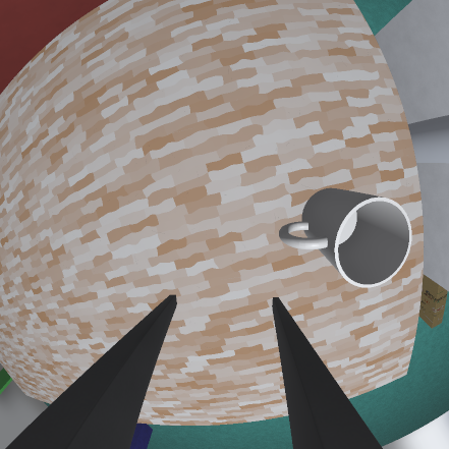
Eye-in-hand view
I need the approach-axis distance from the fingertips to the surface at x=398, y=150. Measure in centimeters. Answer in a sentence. In the pointing direction, the distance still to close between the jaws and the surface at x=398, y=150 is 15.7 centimeters.
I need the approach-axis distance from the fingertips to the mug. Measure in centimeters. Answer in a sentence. In the pointing direction, the distance still to close between the jaws and the mug is 12.8 centimeters.
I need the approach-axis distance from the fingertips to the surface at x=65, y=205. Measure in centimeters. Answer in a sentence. In the pointing direction, the distance still to close between the jaws and the surface at x=65, y=205 is 16.8 centimeters.
